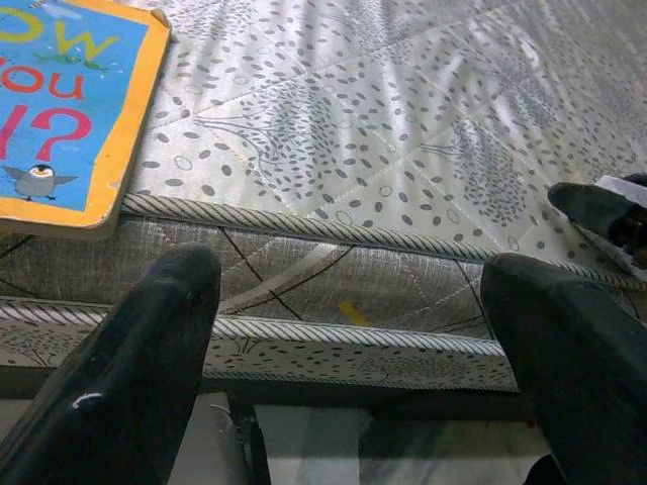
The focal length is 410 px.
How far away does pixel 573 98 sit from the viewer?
0.437m

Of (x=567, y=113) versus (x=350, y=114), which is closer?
(x=350, y=114)

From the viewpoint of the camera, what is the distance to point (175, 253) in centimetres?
9.1

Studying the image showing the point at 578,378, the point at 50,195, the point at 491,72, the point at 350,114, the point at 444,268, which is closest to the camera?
the point at 578,378

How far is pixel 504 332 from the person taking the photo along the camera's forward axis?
91 mm

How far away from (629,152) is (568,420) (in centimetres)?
45.1

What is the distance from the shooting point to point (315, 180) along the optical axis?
0.831 ft

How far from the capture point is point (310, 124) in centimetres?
27.8

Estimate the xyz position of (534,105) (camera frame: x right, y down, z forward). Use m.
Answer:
(0.199, -0.133, 0.398)

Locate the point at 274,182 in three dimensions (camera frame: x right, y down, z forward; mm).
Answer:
(-32, -35, 242)

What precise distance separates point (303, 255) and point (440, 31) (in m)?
0.314

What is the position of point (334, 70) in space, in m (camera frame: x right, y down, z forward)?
(0.004, -0.135, 0.322)

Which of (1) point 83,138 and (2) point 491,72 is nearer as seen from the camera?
(1) point 83,138

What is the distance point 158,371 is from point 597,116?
50.5 centimetres

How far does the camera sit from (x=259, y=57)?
301 millimetres

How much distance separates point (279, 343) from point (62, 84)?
8.04 inches

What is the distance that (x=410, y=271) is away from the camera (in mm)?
251

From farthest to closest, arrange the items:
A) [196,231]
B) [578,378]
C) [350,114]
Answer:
[350,114] > [196,231] > [578,378]

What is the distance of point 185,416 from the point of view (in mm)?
80

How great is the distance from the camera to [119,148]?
0.208m

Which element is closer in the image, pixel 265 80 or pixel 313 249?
pixel 313 249

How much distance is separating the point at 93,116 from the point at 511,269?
0.217 m

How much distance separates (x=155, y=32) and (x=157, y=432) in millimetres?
278
